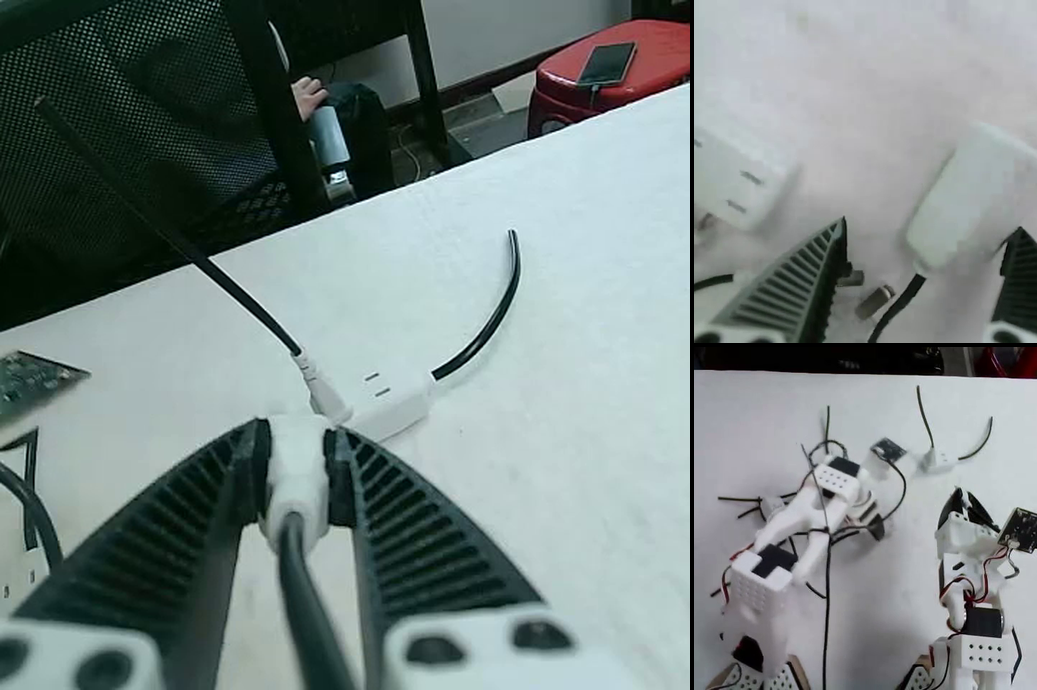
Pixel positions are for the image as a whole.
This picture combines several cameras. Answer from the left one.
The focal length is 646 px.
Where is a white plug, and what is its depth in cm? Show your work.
Position in the image: (297, 489)
Endpoints: (266, 481), (328, 486)
Apparent size = √((328 − 266)² + (486 − 481)²) = 62 px
True size ≈ 1.1 cm
Depth = focal length × true size ÷ apparent size = 646 × 1.1 ÷ 62 = 11.5 cm
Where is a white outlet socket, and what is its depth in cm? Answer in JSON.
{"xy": [394, 403], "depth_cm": 27.8}
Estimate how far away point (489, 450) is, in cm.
26.9
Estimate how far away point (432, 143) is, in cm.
160.7
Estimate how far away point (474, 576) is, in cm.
8.7
